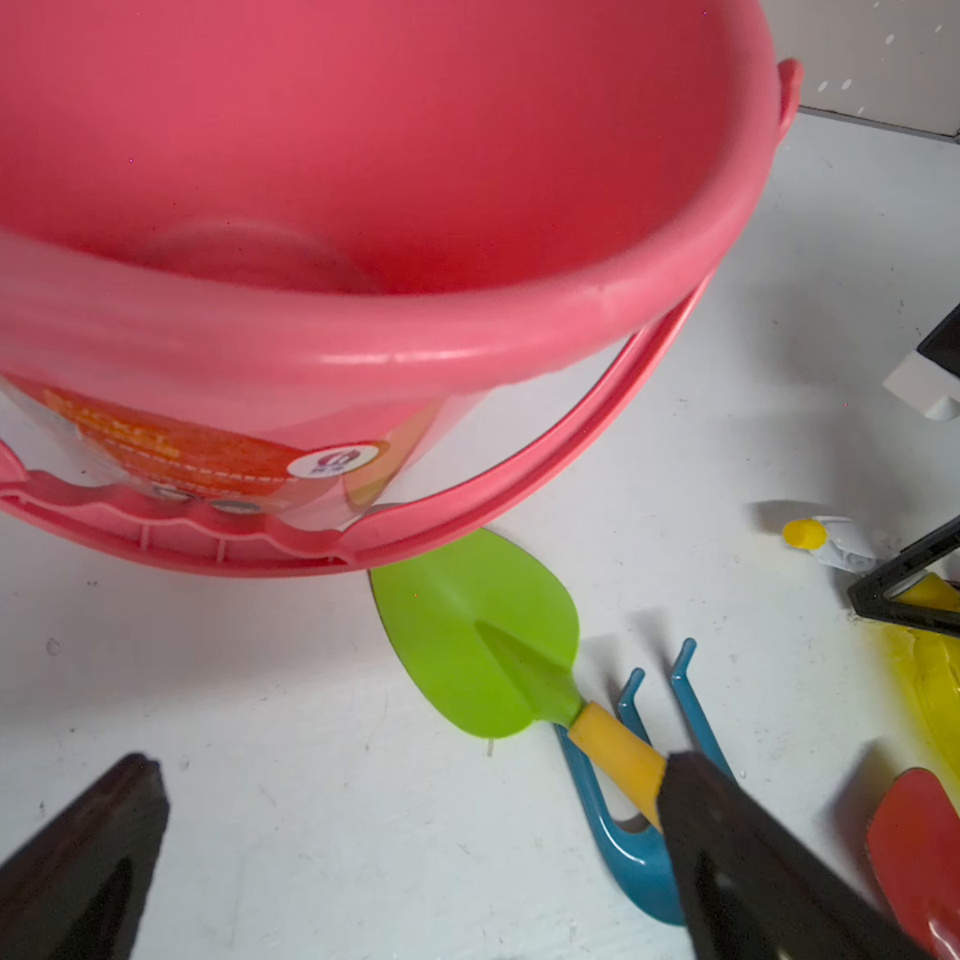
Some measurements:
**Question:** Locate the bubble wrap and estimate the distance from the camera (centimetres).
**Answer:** not in frame

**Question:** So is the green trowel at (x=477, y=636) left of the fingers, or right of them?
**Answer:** right

